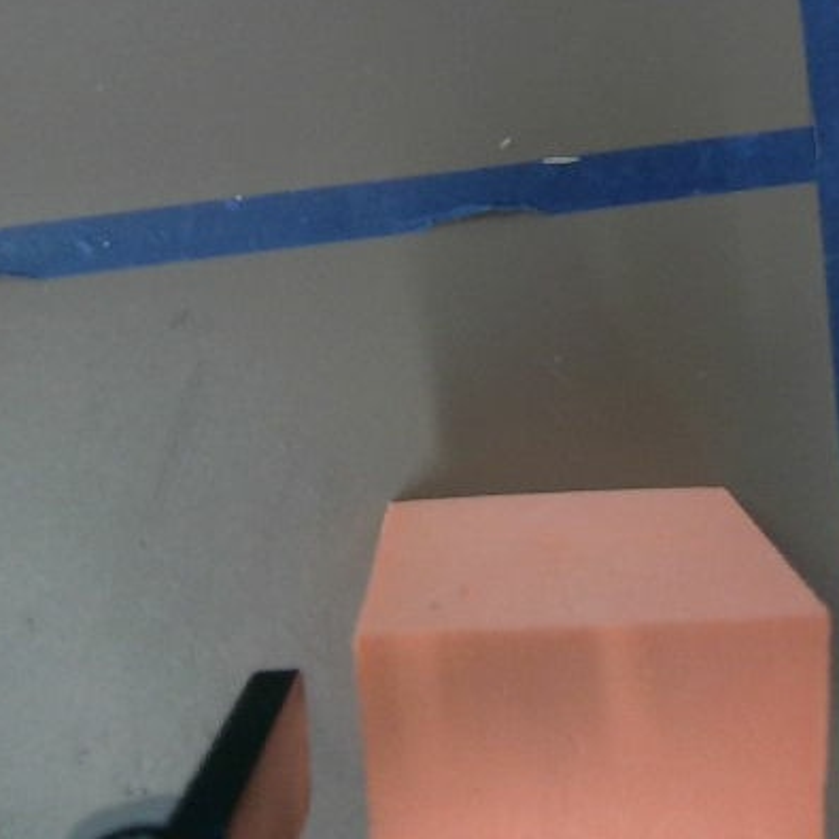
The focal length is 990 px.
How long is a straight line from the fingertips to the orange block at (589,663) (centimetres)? 4.0
